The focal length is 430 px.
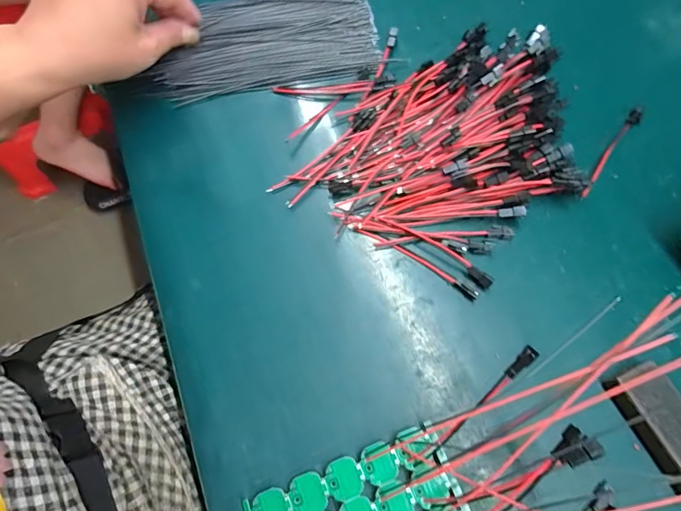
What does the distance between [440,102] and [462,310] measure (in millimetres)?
160

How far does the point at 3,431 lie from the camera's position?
0.730ft

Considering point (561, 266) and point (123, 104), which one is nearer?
point (561, 266)

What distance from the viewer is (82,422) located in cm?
31.5

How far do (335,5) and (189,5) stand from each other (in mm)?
128

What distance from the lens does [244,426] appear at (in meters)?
0.27

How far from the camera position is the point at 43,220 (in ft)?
3.76

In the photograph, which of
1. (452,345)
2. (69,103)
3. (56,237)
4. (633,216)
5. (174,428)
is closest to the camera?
(452,345)

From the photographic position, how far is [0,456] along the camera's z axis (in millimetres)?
210

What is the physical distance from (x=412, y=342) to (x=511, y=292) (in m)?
0.08

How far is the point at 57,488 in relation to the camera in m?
0.24

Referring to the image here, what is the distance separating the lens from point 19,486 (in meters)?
0.21

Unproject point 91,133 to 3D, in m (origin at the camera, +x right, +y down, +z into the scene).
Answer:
(-0.604, -0.297, 1.040)

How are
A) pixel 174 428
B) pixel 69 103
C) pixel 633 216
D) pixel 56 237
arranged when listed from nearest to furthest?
pixel 633 216 < pixel 174 428 < pixel 69 103 < pixel 56 237

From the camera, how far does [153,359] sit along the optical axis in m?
0.37

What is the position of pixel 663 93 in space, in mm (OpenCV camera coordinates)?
(283, -141, 374)

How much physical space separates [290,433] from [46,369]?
22.4 cm

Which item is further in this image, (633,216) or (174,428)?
(174,428)

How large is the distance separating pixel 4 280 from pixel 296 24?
119.3 centimetres

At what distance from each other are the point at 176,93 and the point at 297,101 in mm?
101

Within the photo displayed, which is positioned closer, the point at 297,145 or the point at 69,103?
the point at 297,145

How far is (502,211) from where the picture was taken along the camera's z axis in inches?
12.23

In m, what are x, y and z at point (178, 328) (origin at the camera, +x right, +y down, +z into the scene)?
(-0.110, 0.049, 0.290)
